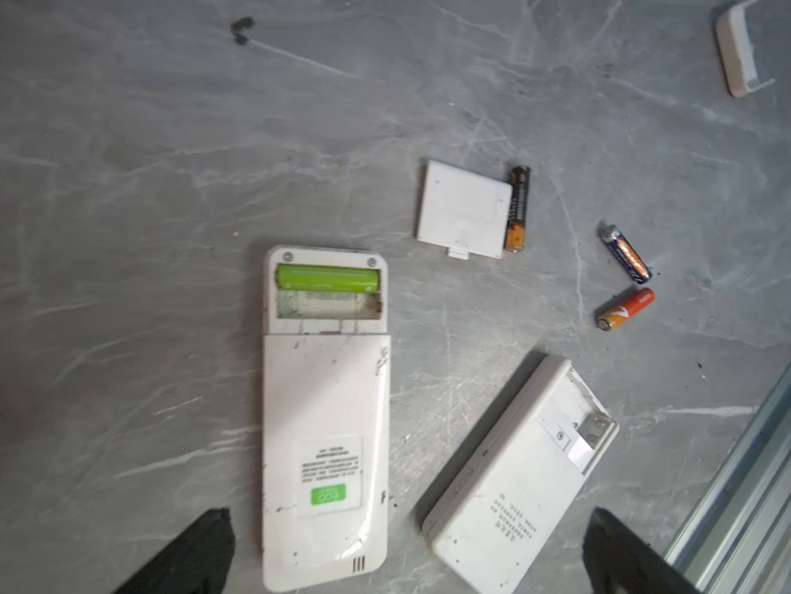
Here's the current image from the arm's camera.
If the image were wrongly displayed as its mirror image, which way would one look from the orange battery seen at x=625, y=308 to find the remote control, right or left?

Right

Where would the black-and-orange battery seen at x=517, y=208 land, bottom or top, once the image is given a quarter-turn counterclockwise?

Top

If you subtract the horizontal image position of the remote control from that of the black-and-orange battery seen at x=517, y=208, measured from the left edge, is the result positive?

Yes

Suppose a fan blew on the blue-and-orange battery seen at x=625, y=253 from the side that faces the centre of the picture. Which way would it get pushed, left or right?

Right

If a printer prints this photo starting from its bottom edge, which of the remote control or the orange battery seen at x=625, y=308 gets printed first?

The remote control

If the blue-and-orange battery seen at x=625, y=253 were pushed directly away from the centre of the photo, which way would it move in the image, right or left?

Right

